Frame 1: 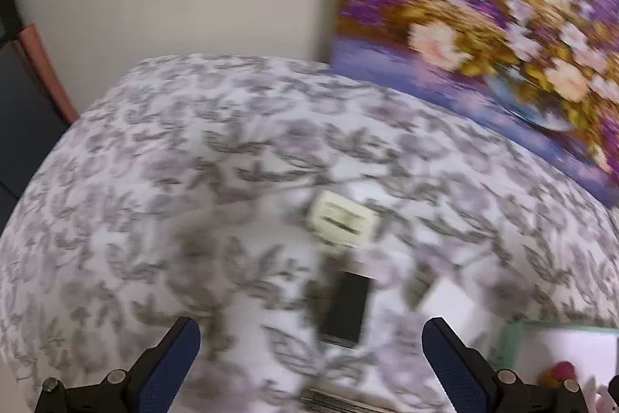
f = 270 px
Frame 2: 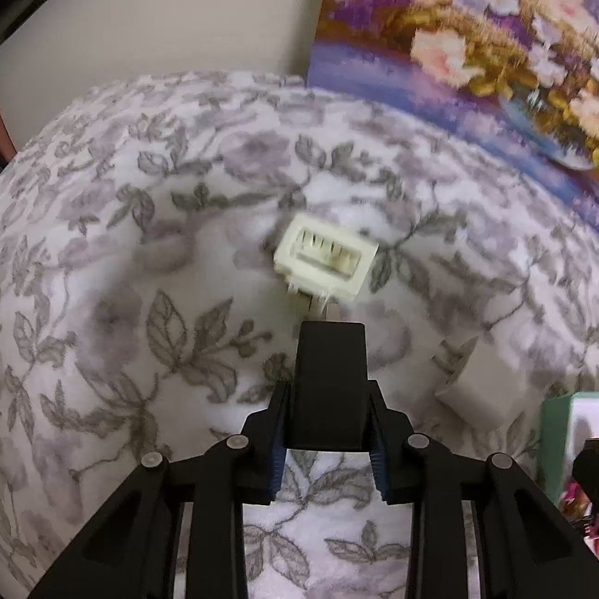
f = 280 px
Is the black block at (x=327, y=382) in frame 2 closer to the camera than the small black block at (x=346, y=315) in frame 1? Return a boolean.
True
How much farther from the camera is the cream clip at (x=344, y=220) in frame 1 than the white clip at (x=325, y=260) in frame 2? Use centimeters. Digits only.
7.9
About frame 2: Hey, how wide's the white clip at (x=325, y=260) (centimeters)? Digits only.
5.0
